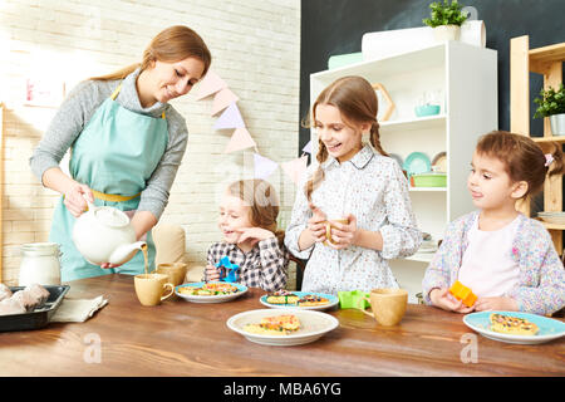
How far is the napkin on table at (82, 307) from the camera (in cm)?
122.9
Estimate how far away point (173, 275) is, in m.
1.550
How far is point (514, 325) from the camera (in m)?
0.992
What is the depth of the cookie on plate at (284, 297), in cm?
127.5
